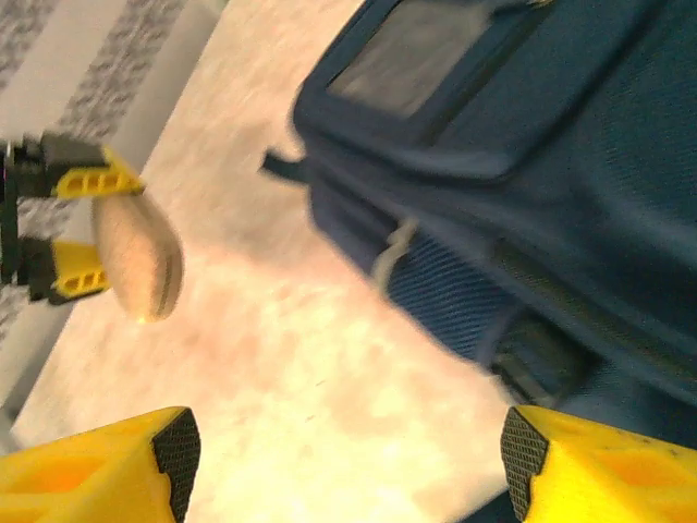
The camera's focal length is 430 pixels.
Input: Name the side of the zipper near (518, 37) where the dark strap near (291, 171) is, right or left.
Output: Left
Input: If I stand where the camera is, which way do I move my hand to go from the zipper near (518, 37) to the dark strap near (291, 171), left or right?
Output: Left
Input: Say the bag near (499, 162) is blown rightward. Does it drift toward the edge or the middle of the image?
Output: The edge
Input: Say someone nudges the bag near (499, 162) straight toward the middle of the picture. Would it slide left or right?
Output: Left
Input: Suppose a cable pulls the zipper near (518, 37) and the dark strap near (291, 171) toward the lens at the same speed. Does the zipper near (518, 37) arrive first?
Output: Yes
